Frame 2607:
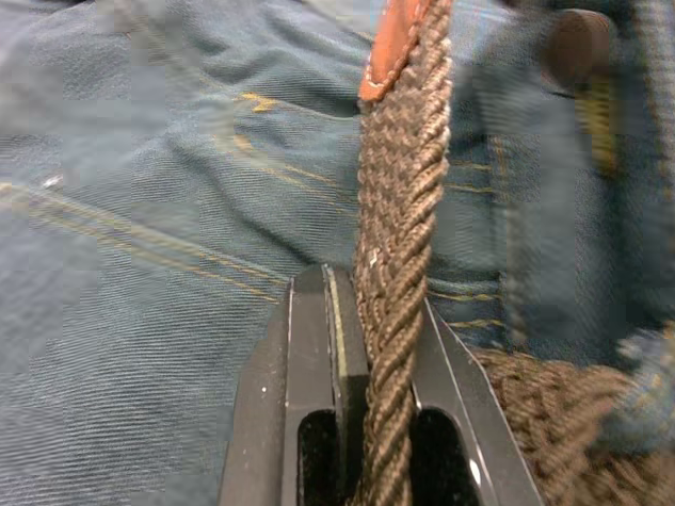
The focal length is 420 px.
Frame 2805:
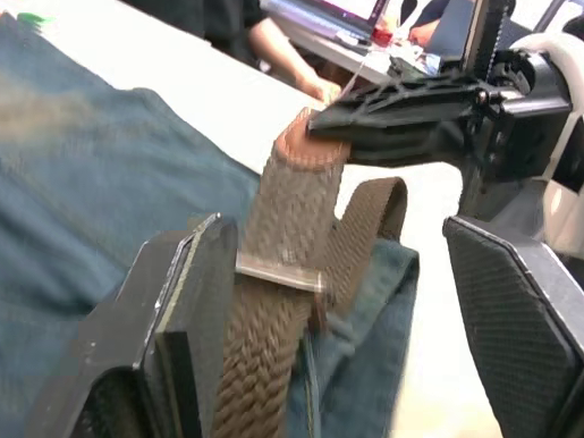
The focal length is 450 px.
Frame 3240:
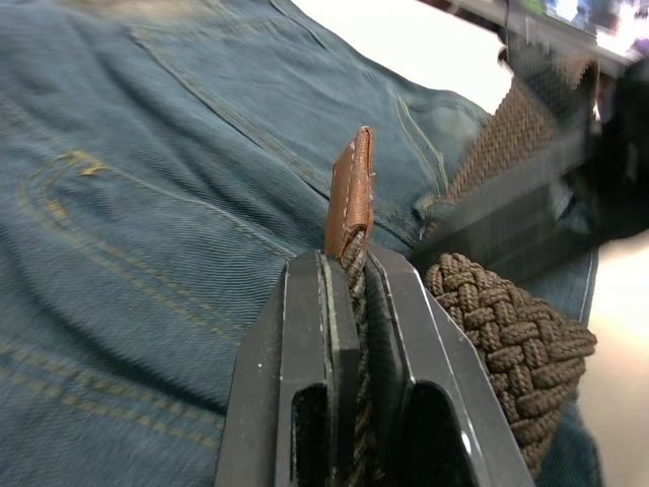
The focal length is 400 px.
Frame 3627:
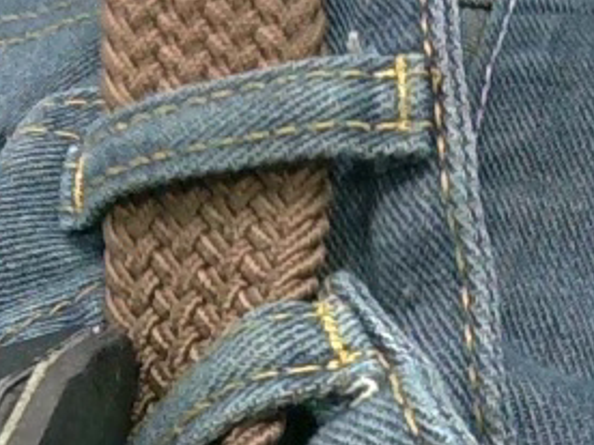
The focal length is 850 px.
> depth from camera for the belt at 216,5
4.5in
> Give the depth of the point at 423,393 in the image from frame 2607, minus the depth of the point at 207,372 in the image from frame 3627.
-1.9in
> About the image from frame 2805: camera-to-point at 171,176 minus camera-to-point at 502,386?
10.7in
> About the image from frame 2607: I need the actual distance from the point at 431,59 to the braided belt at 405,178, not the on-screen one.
0.9in
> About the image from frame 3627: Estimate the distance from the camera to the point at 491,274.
3.7in
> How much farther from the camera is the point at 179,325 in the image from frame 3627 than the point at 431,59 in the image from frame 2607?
1.3in
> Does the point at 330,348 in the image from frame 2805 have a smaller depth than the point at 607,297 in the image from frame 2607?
no
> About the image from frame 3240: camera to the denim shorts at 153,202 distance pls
5.9in
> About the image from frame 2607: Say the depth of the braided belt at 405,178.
2.7in
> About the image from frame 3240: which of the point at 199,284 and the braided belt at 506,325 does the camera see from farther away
the point at 199,284
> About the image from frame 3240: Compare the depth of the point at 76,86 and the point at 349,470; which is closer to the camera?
the point at 349,470
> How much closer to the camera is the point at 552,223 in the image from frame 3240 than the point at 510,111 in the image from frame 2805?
2.1in
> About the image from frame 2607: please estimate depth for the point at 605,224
3.8in
